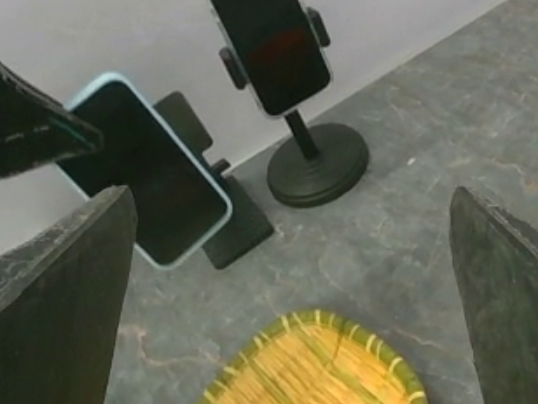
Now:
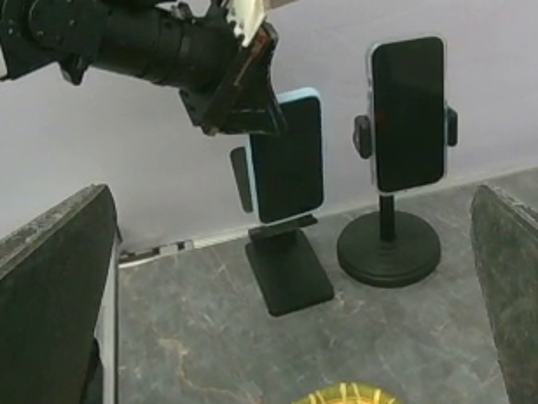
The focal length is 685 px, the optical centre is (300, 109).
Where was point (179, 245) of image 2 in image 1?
hidden
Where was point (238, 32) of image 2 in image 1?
moved
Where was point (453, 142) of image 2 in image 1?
[326, 42]
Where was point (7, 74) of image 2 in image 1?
moved
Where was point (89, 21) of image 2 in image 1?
moved
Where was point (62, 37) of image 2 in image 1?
moved
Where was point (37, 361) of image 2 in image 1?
on the gripper
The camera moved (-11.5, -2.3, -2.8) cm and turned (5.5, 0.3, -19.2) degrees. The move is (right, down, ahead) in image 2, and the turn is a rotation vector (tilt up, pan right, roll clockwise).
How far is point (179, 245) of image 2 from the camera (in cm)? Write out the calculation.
Same point in image 1: hidden, so can't triangulate
Depth by eye ≈ 83.4 cm
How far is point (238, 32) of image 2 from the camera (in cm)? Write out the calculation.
Same point in image 1: it moved, so can't triangulate
Depth by eye ≈ 51.9 cm
